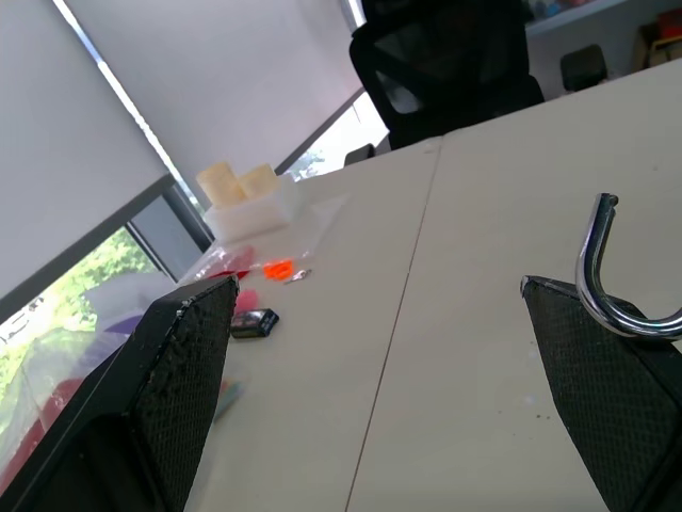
depth from camera for the spot at pixel (183, 222)
Roughly is fine. Roughly 898 millimetres.
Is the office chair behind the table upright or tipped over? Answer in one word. Upright
Work out whether the spot at pixel (149, 470) or the spot at pixel (109, 115) is the more distant one. The spot at pixel (109, 115).
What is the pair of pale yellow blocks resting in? They are resting in a white container on the table.
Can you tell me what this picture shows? Two black gripper fingers reach over a pale tabletop, with a curved shiny metal piece at the right one, small items and plastic bags on the left, and a black chair and windows with blinds behind.
Quick one: depth of the silvery shackle @ (589, 271)? Roughly is fine. Roughly 71 millimetres.
